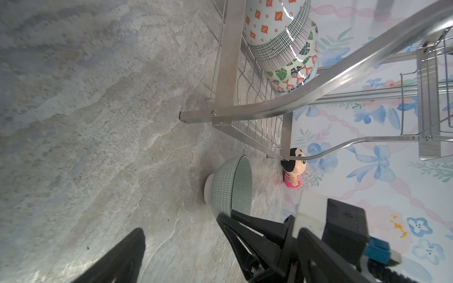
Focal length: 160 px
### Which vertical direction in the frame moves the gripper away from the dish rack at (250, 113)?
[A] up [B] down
B

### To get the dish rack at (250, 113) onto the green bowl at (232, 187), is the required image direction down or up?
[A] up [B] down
B

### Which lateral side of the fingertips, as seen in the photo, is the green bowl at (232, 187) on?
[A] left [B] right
B

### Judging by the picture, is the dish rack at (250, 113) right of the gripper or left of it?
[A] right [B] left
A

